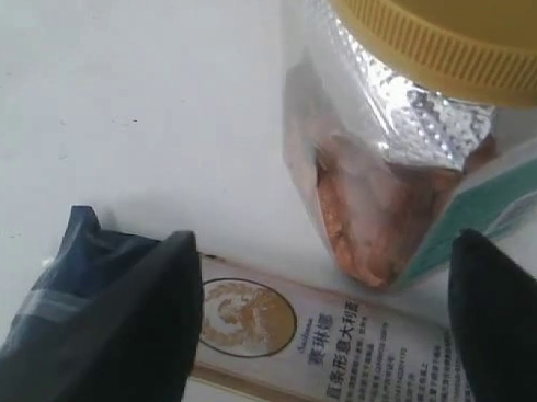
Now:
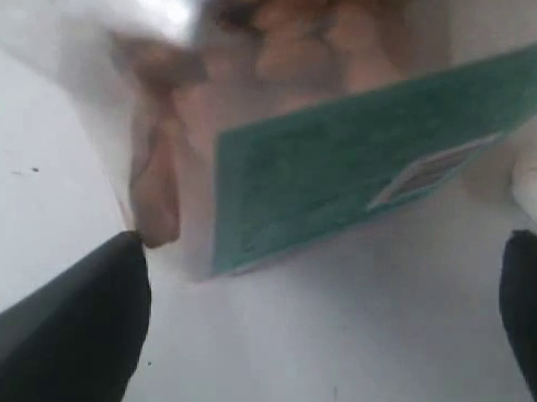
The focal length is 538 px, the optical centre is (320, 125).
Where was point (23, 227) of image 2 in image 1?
[144, 149]
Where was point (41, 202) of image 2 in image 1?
[148, 137]
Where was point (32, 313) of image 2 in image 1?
on the gripper
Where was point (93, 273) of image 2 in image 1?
on the gripper
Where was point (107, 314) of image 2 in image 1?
on the gripper
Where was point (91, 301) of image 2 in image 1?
on the gripper
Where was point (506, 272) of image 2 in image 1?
on the gripper
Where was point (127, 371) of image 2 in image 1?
on the gripper
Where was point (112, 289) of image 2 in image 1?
on the gripper
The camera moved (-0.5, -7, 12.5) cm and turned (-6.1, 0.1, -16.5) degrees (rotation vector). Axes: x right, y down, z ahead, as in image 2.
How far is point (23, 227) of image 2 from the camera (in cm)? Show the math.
In image 1: (144, 149)
Lens distortion: small
With the camera's turn undone = (144, 149) rotated by (6.1, -0.1, 16.5) degrees = (151, 41)
Shift in y = 41 - 227 = -186 px
Pixels from centre = 41 - 125 = -84 px
Depth = (focal length × move down - pixels from centre × move ahead) / shift = (538 × (-7) - (-84) × 12.5) / (-186) = (-3766 - (-1050)) / (-186) = -2716 / (-186) = 14.6 cm
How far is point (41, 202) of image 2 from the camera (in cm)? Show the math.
In image 1: (148, 137)
Lens distortion: small
With the camera's turn undone = (148, 137) rotated by (6.1, -0.1, 16.5) degrees = (158, 30)
Shift in y = 30 - 202 = -172 px
Pixels from centre = 30 - 125 = -95 px
Depth = (focal length × move down - pixels from centre × move ahead) / shift = (538 × (-7) - (-95) × 12.5) / (-172) = (-3766 - (-1187.5)) / (-172) = -2578.5 / (-172) = 15.0 cm
